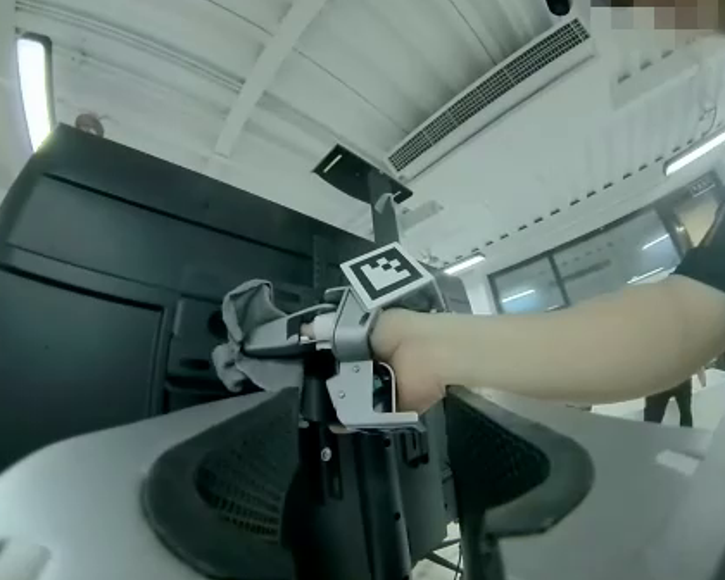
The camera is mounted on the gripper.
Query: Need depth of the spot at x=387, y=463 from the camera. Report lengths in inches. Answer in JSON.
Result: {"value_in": 11.3}
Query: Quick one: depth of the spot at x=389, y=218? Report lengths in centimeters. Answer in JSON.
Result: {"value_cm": 54.7}
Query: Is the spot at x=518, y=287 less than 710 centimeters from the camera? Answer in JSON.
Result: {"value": true}
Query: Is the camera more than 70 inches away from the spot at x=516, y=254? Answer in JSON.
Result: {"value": true}
